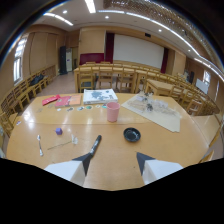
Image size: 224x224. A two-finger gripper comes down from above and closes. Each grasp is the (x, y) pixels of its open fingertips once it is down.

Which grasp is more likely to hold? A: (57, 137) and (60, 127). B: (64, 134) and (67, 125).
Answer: A

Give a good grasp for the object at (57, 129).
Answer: [[55, 132], [63, 131]]

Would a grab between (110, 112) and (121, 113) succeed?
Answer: No

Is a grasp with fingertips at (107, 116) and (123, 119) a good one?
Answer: No

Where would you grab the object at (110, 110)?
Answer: [[104, 111], [119, 113]]

